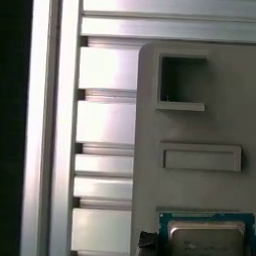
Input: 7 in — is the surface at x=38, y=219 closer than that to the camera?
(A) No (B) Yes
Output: A
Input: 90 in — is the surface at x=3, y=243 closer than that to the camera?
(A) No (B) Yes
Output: B
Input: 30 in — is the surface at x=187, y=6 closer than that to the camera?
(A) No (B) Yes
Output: B
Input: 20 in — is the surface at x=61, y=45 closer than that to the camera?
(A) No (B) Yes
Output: B
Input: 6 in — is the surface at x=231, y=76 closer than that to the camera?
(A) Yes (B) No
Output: B
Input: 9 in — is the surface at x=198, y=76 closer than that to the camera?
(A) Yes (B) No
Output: B
